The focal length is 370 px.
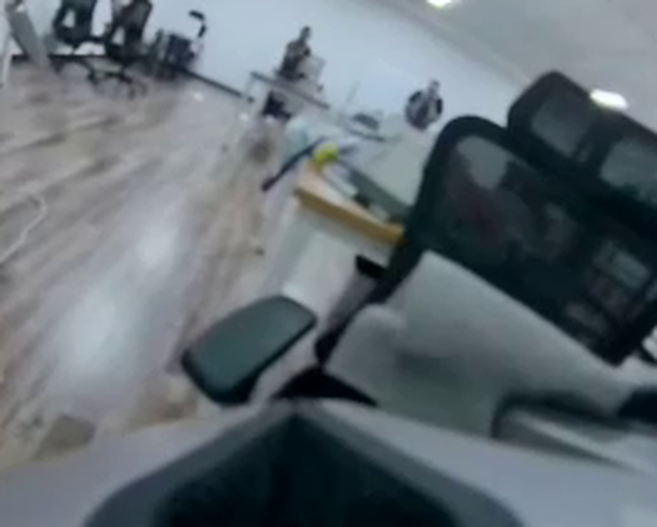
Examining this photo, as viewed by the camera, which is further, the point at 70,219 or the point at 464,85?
the point at 464,85

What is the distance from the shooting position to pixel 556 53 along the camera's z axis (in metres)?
5.042

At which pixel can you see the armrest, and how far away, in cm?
[250,349], 43.5 cm

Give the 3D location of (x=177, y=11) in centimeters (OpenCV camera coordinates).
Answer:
(-247.0, -423.1, 508.1)

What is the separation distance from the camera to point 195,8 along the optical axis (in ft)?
16.775

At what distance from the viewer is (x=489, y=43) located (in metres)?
5.578

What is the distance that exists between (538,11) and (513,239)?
5.547 meters

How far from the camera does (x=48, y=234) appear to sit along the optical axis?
1.245 meters

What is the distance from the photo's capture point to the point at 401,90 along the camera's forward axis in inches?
228.85

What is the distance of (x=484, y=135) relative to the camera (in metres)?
0.625

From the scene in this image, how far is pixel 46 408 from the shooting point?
76.9 centimetres

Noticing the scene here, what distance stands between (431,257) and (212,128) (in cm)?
395.2

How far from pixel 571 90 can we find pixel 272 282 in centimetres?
67.4

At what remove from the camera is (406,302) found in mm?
156

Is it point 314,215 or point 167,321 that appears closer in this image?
point 314,215

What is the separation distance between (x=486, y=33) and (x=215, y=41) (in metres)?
4.716

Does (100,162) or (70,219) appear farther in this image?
(100,162)

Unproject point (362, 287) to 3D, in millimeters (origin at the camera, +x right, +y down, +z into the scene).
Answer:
(151, 107, 1687)

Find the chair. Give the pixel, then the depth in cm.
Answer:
(556, 232), 60.0 cm
